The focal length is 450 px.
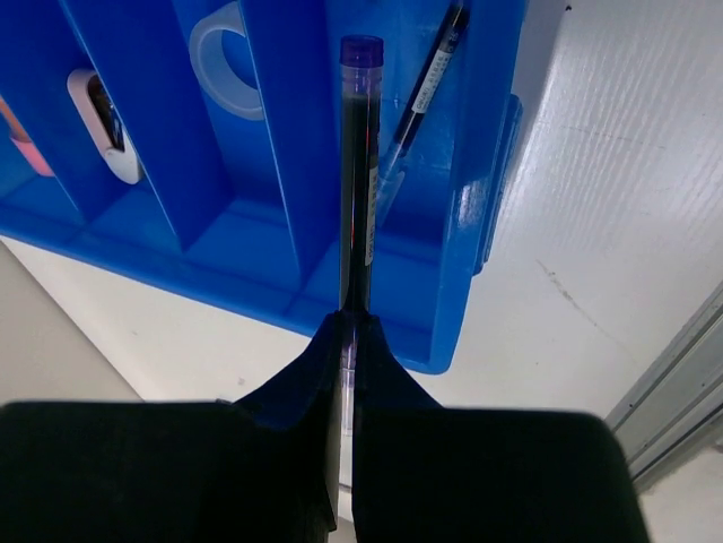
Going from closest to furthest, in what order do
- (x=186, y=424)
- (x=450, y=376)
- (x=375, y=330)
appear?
(x=186, y=424)
(x=375, y=330)
(x=450, y=376)

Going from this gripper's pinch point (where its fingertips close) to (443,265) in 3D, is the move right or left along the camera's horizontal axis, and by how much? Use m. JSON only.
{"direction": "right", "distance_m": 0.032}

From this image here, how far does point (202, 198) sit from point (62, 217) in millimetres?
107

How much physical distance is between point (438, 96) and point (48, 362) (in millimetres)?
732

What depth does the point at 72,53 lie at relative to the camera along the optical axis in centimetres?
25.9

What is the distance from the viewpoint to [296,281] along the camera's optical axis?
9.97 inches

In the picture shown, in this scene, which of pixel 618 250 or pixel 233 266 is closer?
pixel 618 250

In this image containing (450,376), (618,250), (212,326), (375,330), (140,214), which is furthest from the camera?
(212,326)

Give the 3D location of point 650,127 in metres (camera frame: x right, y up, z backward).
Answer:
(0.116, 0.058, -0.182)

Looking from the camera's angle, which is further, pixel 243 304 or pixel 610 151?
pixel 243 304

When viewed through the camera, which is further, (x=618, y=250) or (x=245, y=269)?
(x=245, y=269)

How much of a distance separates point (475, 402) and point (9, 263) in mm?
606

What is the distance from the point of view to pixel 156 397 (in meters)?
0.820

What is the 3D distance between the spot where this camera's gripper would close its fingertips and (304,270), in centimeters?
10.4

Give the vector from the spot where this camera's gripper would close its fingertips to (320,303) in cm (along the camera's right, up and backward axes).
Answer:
(-2.2, 0.0, -9.3)

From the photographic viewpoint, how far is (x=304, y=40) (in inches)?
7.25

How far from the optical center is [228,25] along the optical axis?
19.3 centimetres

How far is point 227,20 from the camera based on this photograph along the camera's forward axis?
0.631 ft

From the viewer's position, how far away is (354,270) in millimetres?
126

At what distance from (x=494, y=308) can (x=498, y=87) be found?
0.205m

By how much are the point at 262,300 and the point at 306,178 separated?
0.073 meters

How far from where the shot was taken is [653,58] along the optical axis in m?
0.165

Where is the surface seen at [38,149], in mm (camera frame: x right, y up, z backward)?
(-193, 69, -255)

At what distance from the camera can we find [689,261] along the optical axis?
0.220 metres

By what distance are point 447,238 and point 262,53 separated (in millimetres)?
95

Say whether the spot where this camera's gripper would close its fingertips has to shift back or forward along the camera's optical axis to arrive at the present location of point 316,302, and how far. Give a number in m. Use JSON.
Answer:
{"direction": "forward", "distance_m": 0.093}

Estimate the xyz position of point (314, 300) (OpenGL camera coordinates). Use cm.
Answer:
(-3.1, -1.8, -24.4)
